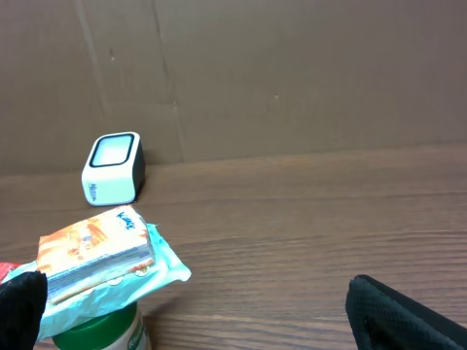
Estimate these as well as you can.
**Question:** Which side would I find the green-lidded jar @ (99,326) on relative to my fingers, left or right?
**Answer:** Left

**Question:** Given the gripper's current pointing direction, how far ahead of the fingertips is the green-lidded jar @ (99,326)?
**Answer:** 7.8 cm

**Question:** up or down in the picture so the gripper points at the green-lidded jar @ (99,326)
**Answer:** Down

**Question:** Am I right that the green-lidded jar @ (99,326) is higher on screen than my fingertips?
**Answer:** No

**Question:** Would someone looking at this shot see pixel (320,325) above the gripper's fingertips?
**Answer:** No

